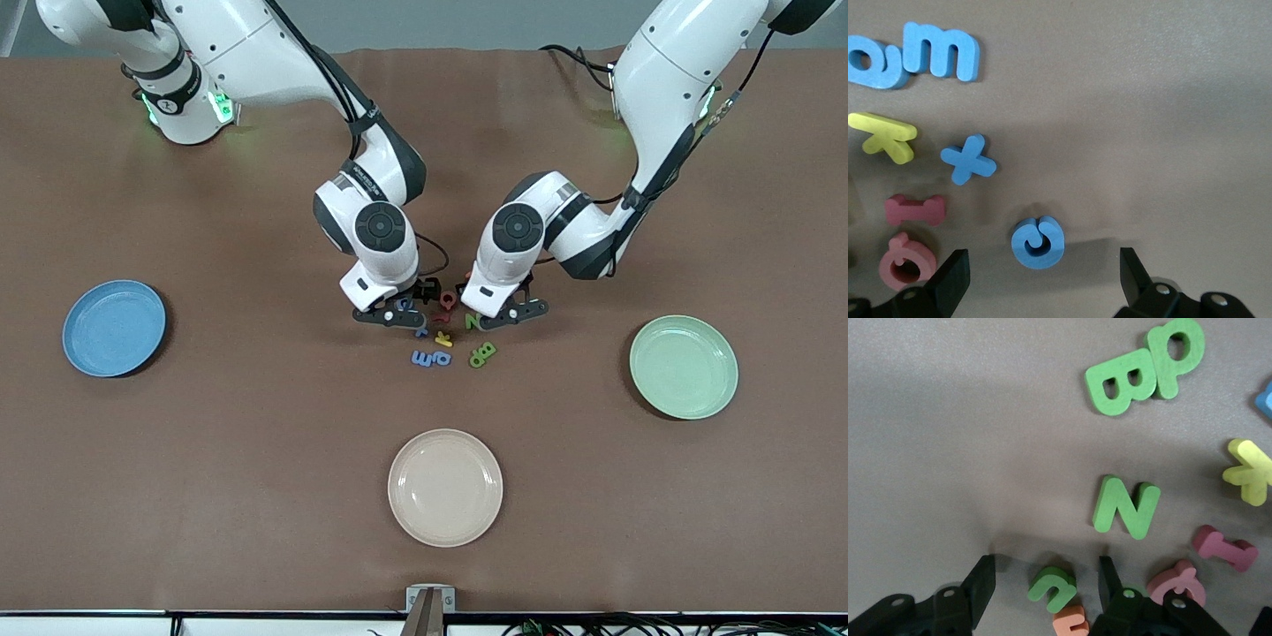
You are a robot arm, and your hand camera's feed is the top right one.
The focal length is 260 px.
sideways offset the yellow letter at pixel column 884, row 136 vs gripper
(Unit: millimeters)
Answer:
Left 85 mm
